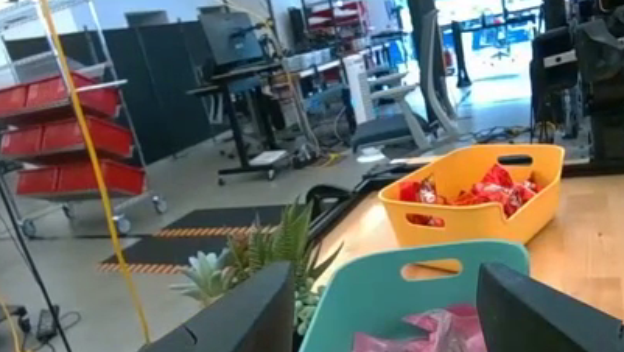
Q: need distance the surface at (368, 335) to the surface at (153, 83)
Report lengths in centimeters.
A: 488.5 centimeters
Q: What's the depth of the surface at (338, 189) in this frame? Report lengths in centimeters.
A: 79.3 centimeters
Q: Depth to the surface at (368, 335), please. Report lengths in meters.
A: 0.383 meters
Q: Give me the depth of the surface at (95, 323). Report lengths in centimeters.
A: 256.5 centimeters
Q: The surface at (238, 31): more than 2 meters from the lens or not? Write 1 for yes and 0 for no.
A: 1
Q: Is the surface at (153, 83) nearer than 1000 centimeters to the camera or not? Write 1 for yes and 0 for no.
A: 1
